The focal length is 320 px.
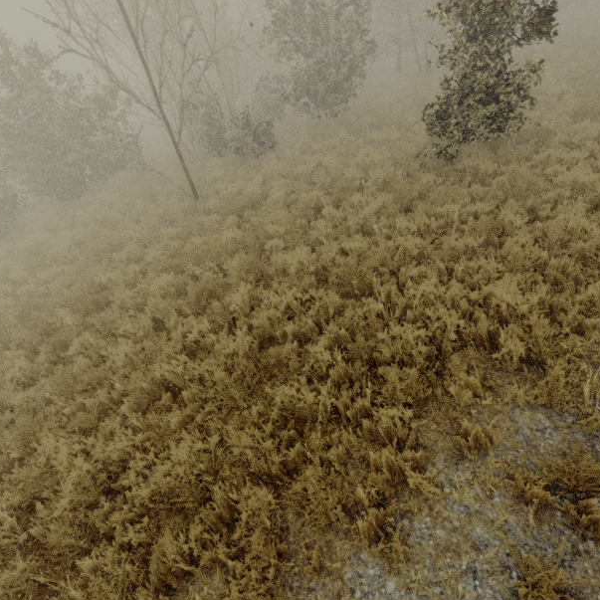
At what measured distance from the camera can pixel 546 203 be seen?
6.38m

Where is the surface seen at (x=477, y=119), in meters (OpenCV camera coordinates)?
(3.88, -3.94, 6.94)

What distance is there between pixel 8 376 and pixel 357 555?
266 inches

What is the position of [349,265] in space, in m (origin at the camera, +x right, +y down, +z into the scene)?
(0.87, -0.61, 5.57)

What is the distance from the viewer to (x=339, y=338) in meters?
4.93

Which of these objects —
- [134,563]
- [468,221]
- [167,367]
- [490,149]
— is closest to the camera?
[134,563]

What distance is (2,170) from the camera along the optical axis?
1418 cm

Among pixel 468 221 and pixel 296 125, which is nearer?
pixel 468 221

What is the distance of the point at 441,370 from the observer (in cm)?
425

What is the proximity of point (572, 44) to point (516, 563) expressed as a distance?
2223 cm

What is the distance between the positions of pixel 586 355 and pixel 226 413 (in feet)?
15.3

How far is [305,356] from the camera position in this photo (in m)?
4.93

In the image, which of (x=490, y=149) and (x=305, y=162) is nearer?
(x=490, y=149)

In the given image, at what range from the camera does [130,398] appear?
4.82m

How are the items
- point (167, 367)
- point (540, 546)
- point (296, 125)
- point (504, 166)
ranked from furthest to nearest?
point (296, 125) → point (504, 166) → point (167, 367) → point (540, 546)

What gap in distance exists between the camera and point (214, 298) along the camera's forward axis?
6.43 m

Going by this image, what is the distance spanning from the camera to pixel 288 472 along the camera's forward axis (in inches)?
146

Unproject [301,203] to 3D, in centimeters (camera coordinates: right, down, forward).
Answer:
(5, -258, 854)

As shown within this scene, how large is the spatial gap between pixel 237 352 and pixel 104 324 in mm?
3352

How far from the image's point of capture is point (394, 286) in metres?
5.30

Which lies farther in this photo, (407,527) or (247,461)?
(247,461)

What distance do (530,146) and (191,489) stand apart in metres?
10.1

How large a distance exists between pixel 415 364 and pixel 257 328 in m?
2.57
